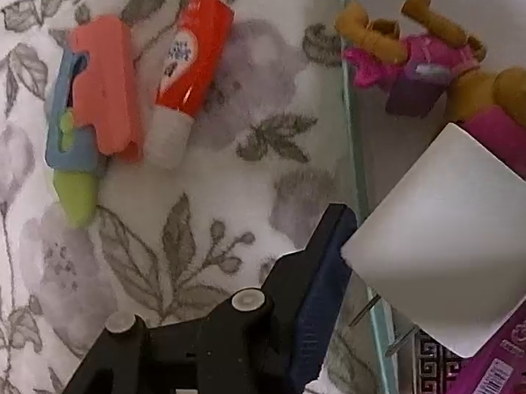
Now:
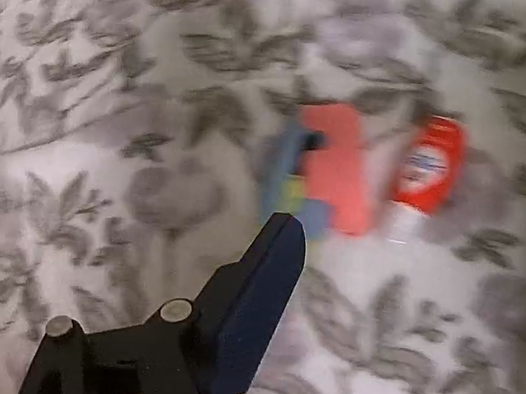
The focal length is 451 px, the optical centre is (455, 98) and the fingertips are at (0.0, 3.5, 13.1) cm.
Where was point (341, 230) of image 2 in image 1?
[107, 155]
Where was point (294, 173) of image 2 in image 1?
[68, 106]
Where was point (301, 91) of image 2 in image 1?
[80, 19]
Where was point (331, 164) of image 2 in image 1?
[94, 83]
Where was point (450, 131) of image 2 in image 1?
[199, 7]
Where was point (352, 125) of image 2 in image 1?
[118, 36]
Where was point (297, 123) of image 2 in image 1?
[69, 51]
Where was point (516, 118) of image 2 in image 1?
out of view
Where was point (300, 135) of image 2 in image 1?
[71, 63]
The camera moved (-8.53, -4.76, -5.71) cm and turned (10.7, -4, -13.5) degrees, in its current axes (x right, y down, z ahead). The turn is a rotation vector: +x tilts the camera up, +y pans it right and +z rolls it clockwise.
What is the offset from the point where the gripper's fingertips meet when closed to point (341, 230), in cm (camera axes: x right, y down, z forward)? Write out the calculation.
Same point in image 1: (107, 155)
Lens distortion: too large to triangulate
Depth ≈ 21.0 cm
Right of the camera ≈ -5.6 cm
Down from the camera ≈ 6.5 cm
From the fingertips = (right, down, depth) - fingertips = (-5.6, 6.5, 21.0) - (0.0, 3.5, 13.1) = (-5.6, 3.0, 7.9) cm
Would the fingertips close on that exact spot? no
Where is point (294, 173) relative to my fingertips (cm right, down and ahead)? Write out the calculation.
Same point in image 1: (68, 106)
Lens distortion: too large to triangulate
Depth ≈ 22.1 cm
Right of the camera ≈ -8.4 cm
Down from the camera ≈ 3.9 cm
From the fingertips = (right, down, depth) - fingertips = (-8.4, 3.9, 22.1) - (0.0, 3.5, 13.1) = (-8.4, 0.4, 9.0) cm
Would the fingertips close on that exact spot? no
